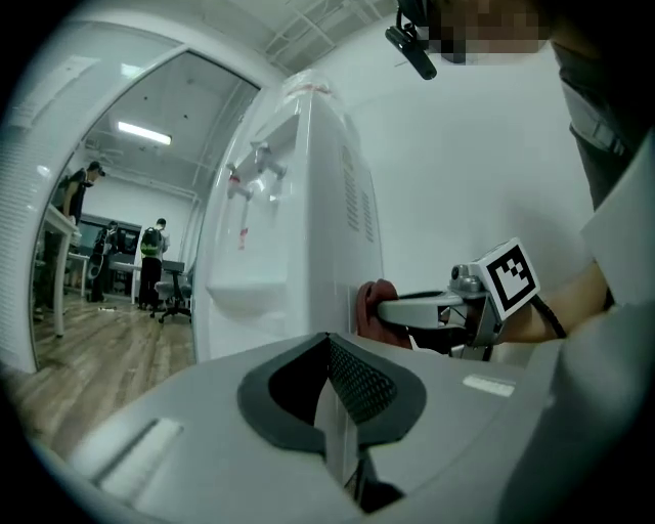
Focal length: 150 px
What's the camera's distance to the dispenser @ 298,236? approximately 156mm
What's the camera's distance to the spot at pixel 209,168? approximately 2482mm
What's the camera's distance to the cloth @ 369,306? approximately 192mm
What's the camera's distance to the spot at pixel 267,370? approximately 61mm
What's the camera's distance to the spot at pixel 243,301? approximately 176mm
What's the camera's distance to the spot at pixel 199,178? approximately 2716mm
